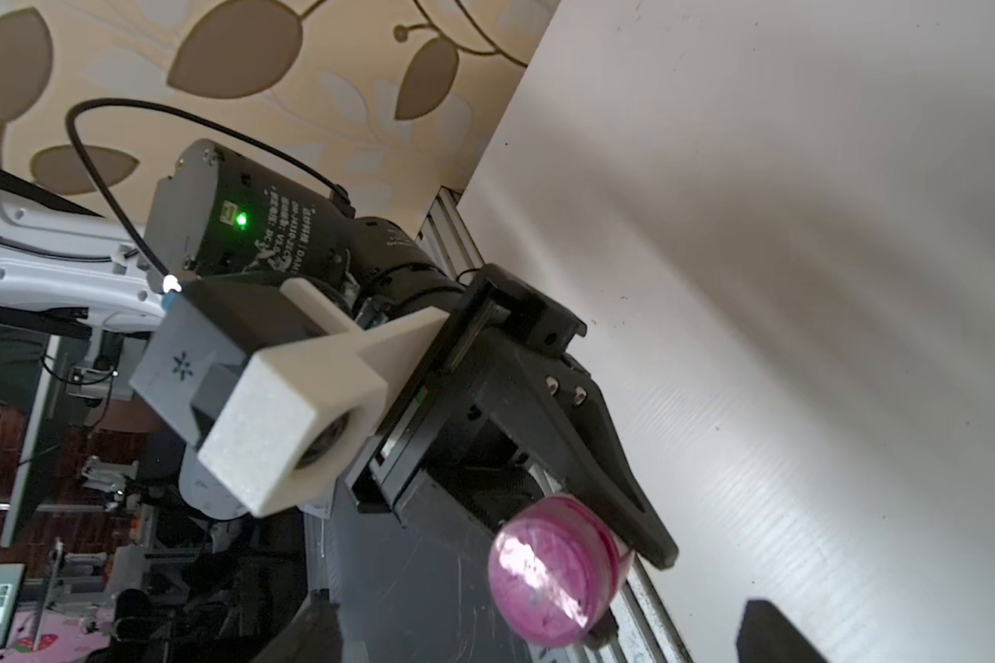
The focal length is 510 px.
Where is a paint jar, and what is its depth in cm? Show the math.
Position in the image: (560, 564)
Endpoints: (502, 528), (602, 614)
Span in the image = √((602 - 502)² + (614 - 528)²) = 132 px
Real span ≈ 3.3 cm
Depth = focal length · real span / span in the image = 510 · 3.3 / 132 = 12.8 cm
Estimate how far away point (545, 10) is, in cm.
62.0
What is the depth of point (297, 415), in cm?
10.7
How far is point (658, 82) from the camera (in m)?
0.406
